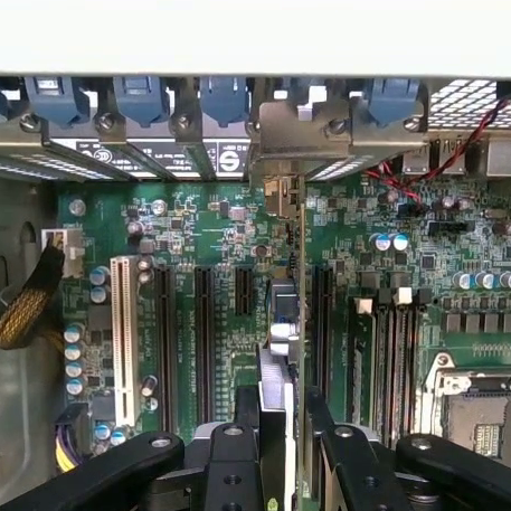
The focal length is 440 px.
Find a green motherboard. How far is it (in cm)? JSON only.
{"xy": [414, 233], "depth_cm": 23.1}
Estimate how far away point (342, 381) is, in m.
0.237
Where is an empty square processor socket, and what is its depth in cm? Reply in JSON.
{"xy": [486, 412], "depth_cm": 23.9}
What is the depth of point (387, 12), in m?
0.074
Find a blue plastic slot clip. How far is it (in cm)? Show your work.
Pixel: (140, 100)
Edges: (115, 101), (168, 101)
Size in the image = 168 - 115 = 53 px
Real size: about 1.2 cm
Depth = focal length * real size / size in the image = 440 * 1.2 / 53 = 10.0 cm
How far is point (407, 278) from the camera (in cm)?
22.9
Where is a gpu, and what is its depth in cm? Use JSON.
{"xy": [287, 328], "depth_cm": 14.6}
